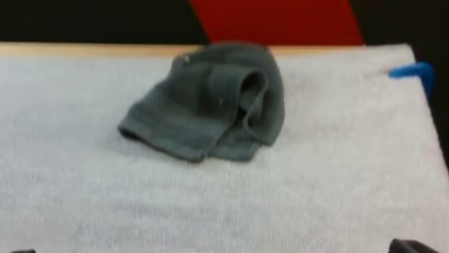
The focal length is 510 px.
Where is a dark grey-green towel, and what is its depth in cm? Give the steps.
Location: (216, 108)
Edge pixels: (135, 103), (283, 100)
Span in the image = sqrt((283 - 135)**2 + (103 - 100)**2) = 148 px
Physical span ~ 17.3 cm
Depth = focal length * physical span / span in the image = 510 * 17.3 / 148 = 59.6 cm
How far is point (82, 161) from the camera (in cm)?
57.0
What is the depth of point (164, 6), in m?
0.95
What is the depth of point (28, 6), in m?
1.03
